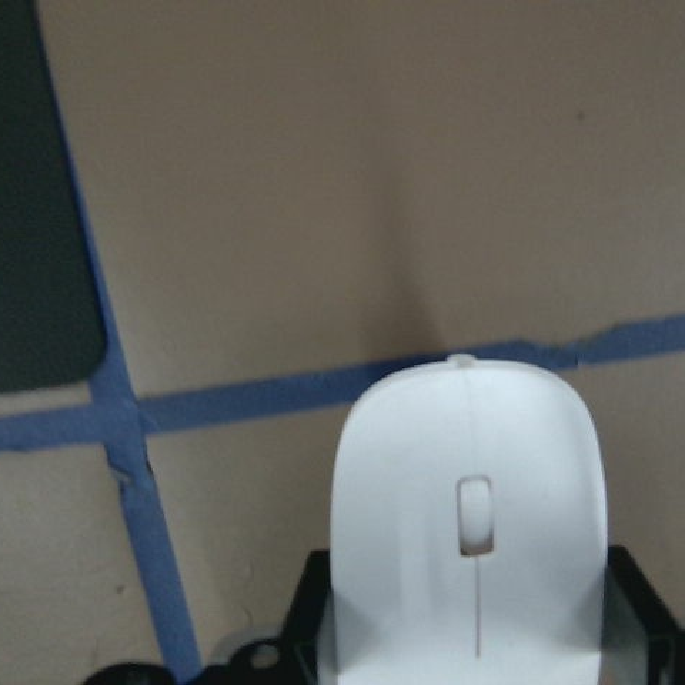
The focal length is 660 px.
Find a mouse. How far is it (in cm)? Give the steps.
Location: (468, 505)
Opposite edges: (332, 516), (605, 529)
Span in pixels = √((605 - 332)² + (529 - 516)²) = 273 px
Physical span ≈ 5.8 cm
Depth = focal length × physical span / span in pixels = 660 × 5.8 / 273 = 14.0 cm
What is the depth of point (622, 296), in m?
0.167
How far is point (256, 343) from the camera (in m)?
0.161
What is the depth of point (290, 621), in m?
0.122
